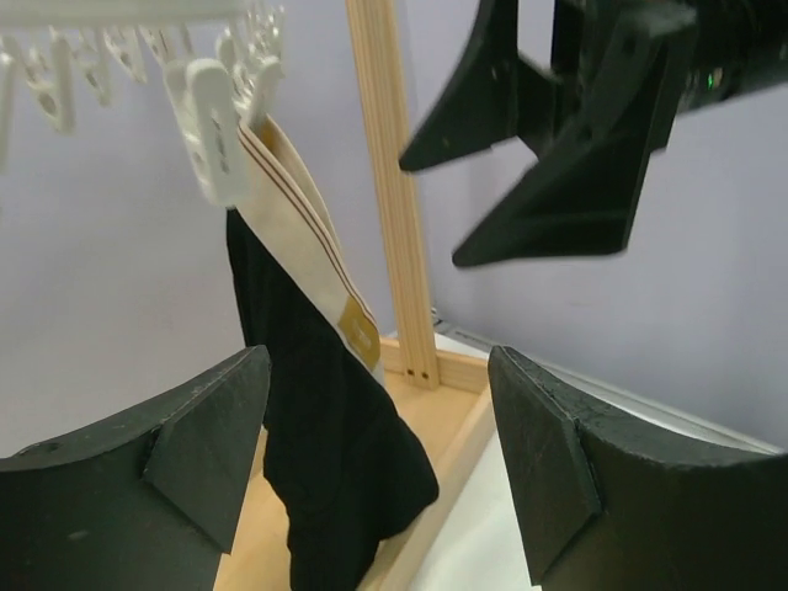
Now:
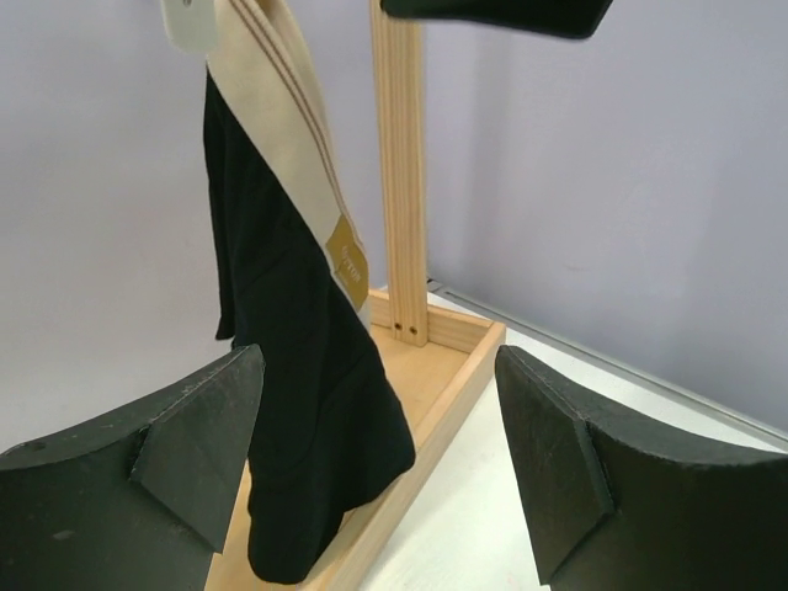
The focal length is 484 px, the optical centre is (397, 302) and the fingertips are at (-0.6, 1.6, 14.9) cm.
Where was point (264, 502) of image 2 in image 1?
[301, 540]
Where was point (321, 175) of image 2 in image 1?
[329, 268]
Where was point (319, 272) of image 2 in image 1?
[333, 347]
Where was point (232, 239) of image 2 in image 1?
[257, 328]
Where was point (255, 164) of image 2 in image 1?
[272, 268]
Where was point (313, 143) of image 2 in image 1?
[320, 245]
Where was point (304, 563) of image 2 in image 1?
[345, 588]
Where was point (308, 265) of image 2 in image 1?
[323, 343]
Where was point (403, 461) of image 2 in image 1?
[427, 494]
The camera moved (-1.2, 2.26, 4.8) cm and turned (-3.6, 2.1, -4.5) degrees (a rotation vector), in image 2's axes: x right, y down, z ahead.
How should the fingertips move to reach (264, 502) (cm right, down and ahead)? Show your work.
Same point in image 1: (301, 540)
Lens distortion: small
With the camera's turn undone = (301, 540) rotated by (3.6, -2.1, 4.5) degrees = (268, 496)
Shift in y = 496 - 502 = -6 px, too small to triangulate
Depth: about 29.9 cm
Right of the camera: about -8.3 cm
Down from the camera: about 12.5 cm
From the fingertips = (right, down, depth) - fingertips = (-8.3, 12.5, 29.9) - (-0.6, 1.6, 14.9) = (-7.7, 10.9, 15.0) cm
Between the fingers? no
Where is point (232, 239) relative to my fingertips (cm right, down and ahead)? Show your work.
Same point in image 1: (257, 328)
Lens distortion: small
With the camera's turn undone = (257, 328) rotated by (3.6, -2.1, 4.5) degrees = (237, 286)
Shift in y = 286 - 239 = 47 px
Pixels from centre = 286 - 302 = -16 px
Depth = (focal length * move down - pixels from centre * move ahead) / shift = (484 * 2.26 - (-16) * 4.8) / 47 = (1093.84 - (-76.8)) / 47 = 1170.64 / 47 = 24.9 cm
Right of the camera = (x - centre x) * depth / focal length = (232 - 397) * 24.9 / 484 = -8.5 cm
Down from the camera = (y - centre y) * depth / focal length = (239 - 302) * 24.9 / 484 = -3.2 cm
From the fingertips = (right, down, depth) - fingertips = (-8.5, -3.2, 24.9) - (-0.6, 1.6, 14.9) = (-7.9, -4.8, 10.0) cm
Between the fingers? no
